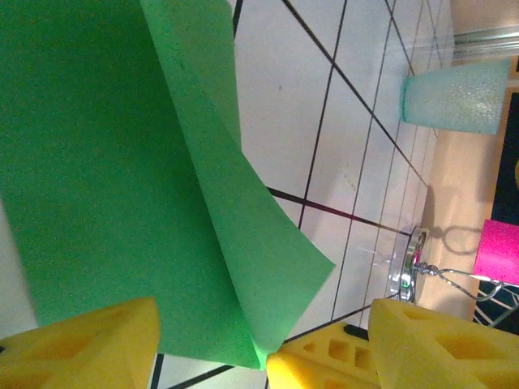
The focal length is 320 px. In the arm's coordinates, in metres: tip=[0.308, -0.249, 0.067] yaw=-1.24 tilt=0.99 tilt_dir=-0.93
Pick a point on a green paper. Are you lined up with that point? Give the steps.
Green paper: at (121, 162)
Going straight down, the gripper lands at: (148, 268)
Gap right in the image ≈ -0.007 m
Gap up in the image ≈ 0.041 m
Image right, in the arm's axes = (cos(yaw), sin(yaw)) = (cos(-1.24), sin(-1.24)) = (0.325, -0.946)
Image up, in the arm's axes = (-sin(yaw), cos(yaw)) = (0.946, 0.325)
Move = gap right × image right + gap up × image up = -0.007 × (0.325, -0.946) + 0.041 × (0.946, 0.325) = (0.037, 0.020) m
New position = tip + move = (0.308, -0.249) + (0.037, 0.020) = (0.345, -0.229) m
Distance to move = √(0.037² + 0.020²) = 0.042 m
Lined up (within 0.02 m)? 0.042 ≥ 0.02, so no
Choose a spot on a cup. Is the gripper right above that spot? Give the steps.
Cup: at (454, 93)
Going straight down, the gripper lands at: (148, 268)
Gap right in the image ≈ 0.334 m
Gap up in the image ≈ 0.088 m
Image right, in the arm's axes = (cos(yaw), sin(yaw)) = (cos(-1.24), sin(-1.24)) = (0.325, -0.946)
Image up, in the arm's axes = (-sin(yaw), cos(yaw)) = (0.946, 0.325)
Move = gap right × image right + gap up × image up = 0.334 × (0.325, -0.946) + 0.088 × (0.946, 0.325) = (0.192, -0.287) m
New position = tip + move = (0.308, -0.249) + (0.192, -0.287) = (0.500, -0.536) m
Distance to move = √(0.192² + (-0.287)²) = 0.345 m
Lined up (within 0.02 m)? 0.345 ≥ 0.02, so no
